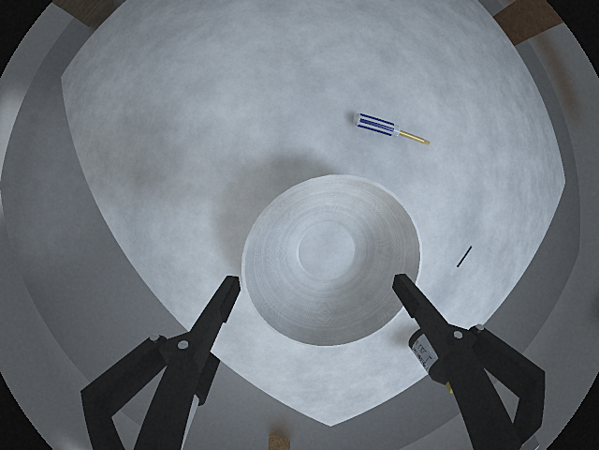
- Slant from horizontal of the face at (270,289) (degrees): 63
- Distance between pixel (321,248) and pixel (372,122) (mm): 158
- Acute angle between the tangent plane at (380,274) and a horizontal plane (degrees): 53
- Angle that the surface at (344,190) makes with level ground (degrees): 64
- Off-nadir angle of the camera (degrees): 10
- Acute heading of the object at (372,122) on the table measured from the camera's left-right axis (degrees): 9
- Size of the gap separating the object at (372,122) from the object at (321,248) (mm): 80
